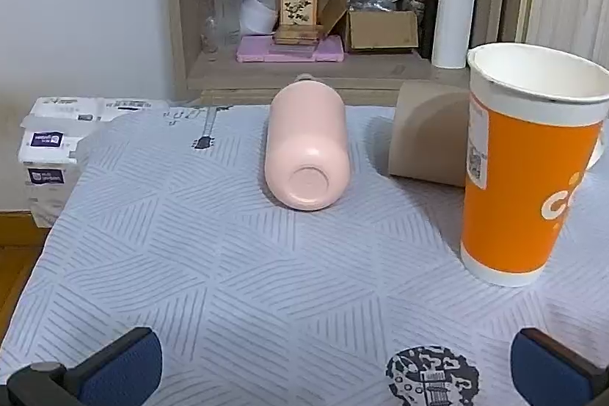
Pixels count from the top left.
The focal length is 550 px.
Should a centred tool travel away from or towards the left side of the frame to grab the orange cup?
away from
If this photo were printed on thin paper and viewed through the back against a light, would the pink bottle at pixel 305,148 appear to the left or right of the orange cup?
right
